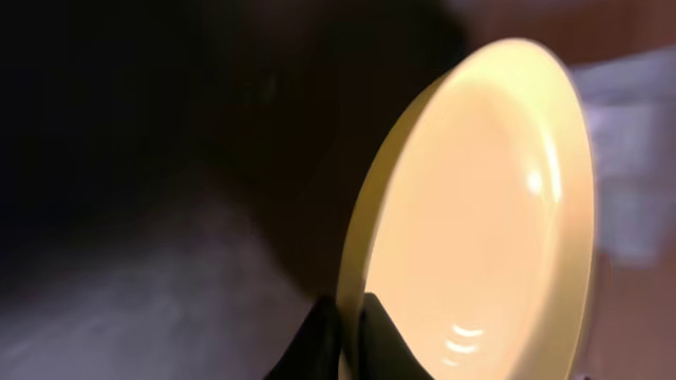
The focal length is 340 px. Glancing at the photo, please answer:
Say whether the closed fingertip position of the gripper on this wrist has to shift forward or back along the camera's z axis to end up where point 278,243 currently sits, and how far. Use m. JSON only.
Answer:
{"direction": "forward", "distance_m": 0.052}

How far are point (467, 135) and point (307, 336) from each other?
0.10 meters

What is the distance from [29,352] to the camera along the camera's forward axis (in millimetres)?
95

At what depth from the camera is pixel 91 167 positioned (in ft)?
0.33

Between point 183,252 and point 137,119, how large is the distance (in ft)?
0.15

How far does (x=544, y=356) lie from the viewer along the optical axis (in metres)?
0.17

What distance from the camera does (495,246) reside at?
0.15 m

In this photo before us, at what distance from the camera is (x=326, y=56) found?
153mm

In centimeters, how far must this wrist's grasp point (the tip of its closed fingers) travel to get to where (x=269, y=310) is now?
6.4

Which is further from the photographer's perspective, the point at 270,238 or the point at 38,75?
the point at 270,238

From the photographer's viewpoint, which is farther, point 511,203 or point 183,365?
point 511,203

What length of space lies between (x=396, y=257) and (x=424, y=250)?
1.4 centimetres

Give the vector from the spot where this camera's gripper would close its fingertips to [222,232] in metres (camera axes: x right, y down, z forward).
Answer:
(-0.044, -0.018, 0.034)

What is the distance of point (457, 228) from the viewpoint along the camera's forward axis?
0.449 feet

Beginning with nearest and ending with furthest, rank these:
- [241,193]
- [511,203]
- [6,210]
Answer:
1. [6,210]
2. [241,193]
3. [511,203]

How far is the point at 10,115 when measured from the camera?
0.09 meters

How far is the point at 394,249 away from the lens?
0.388ft

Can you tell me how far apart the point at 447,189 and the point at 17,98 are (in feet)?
0.44

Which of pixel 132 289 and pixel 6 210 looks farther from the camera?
pixel 132 289

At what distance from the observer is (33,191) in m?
0.09

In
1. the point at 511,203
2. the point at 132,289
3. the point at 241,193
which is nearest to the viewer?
the point at 132,289

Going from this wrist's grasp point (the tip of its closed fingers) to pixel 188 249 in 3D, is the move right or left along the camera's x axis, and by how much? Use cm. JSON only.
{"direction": "left", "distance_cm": 5.3}

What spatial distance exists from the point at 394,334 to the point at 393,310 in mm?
52

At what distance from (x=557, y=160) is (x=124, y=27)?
188 mm

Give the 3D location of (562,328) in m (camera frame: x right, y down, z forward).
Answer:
(0.111, 0.069, 0.169)

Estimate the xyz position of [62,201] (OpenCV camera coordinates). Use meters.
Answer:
(-0.079, 0.003, 0.096)

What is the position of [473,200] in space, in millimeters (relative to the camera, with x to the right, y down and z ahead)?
(55, 4, 141)
